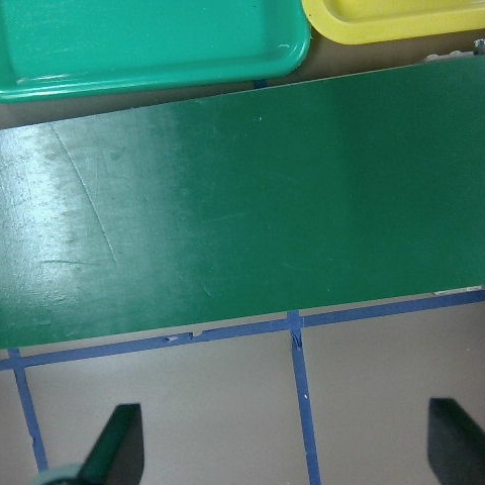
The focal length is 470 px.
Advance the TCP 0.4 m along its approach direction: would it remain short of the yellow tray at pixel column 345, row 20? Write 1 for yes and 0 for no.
0
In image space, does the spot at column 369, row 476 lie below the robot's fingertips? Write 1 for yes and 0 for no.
1.
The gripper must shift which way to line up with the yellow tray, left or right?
Right.
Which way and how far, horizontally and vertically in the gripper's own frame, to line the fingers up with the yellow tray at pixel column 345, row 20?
0.057 m right and 0.195 m up.
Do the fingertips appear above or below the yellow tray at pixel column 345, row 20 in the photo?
Below.
